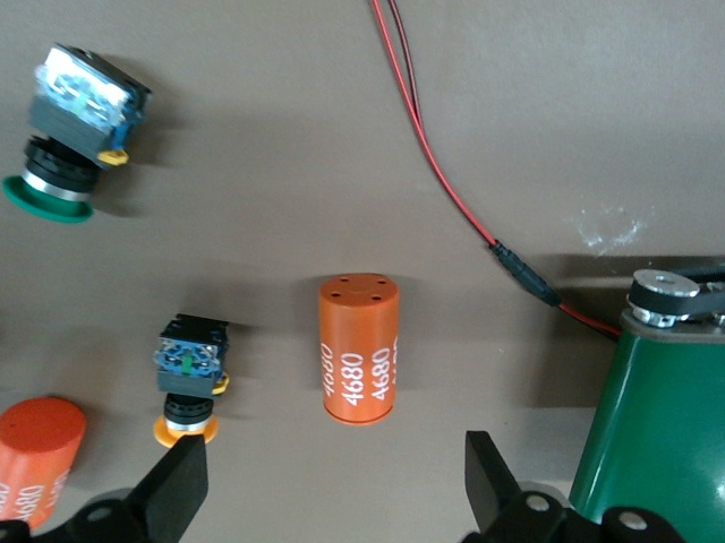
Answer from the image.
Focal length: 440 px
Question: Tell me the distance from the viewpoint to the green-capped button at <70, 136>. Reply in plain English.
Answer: 8.0 inches from the camera.

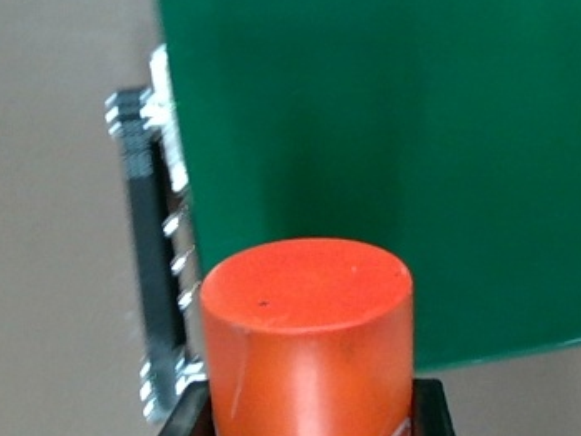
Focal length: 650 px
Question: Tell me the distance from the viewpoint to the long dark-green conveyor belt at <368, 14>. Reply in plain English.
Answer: 8.1 inches from the camera.

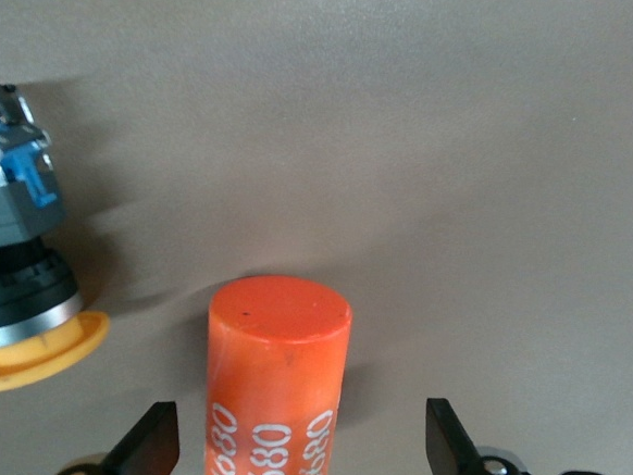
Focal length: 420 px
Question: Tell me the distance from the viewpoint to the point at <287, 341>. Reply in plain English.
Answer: 4.6 inches from the camera.

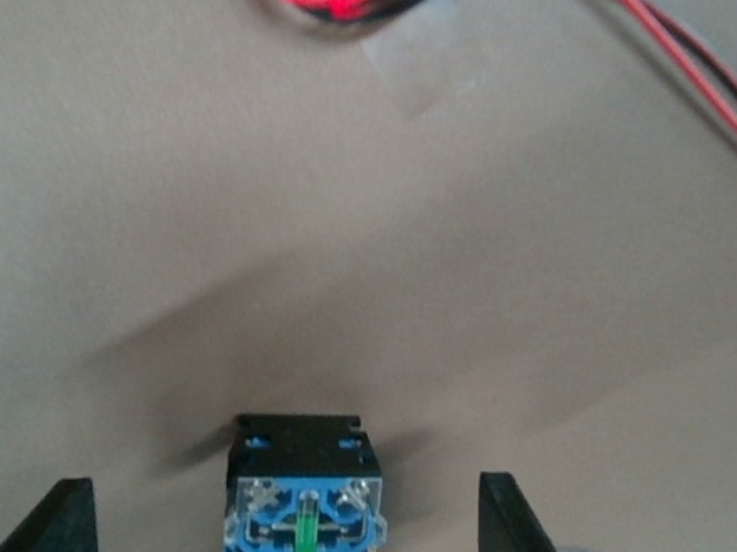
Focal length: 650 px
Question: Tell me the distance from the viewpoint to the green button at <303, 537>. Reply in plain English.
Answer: 5.9 inches from the camera.

